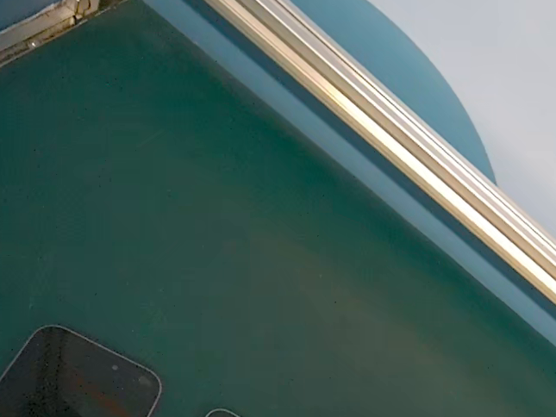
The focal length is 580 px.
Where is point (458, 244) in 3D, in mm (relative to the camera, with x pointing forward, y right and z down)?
(527, 169, 31)

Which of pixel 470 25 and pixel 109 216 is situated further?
pixel 470 25

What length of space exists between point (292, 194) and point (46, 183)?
0.174m

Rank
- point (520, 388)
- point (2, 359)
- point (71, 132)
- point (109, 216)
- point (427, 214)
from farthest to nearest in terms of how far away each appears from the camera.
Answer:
1. point (427, 214)
2. point (520, 388)
3. point (71, 132)
4. point (109, 216)
5. point (2, 359)

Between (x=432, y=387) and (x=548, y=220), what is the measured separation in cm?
17.8

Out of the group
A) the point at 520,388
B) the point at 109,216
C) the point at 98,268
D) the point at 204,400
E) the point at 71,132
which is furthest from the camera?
the point at 520,388

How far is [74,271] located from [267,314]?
120 millimetres

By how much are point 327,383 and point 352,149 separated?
215 mm

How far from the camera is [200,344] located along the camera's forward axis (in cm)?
37.9

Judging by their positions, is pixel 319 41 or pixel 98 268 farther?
pixel 319 41

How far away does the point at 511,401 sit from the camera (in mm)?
457

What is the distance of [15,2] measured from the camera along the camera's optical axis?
1.601 ft

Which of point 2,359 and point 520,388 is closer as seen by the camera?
point 2,359

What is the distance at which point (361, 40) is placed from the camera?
0.492 meters

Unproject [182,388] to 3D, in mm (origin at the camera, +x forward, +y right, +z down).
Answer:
(355, -56, 103)

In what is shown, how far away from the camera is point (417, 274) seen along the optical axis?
0.502 m

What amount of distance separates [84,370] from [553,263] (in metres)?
0.354

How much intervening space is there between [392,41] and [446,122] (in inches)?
2.86

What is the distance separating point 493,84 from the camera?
0.456 m

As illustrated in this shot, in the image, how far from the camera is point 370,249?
0.495 m

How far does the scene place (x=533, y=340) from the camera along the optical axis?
0.517 m

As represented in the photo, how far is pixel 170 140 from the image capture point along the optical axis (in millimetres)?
473

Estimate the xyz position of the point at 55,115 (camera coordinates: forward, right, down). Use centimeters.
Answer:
(44.4, -13.9, -5.0)
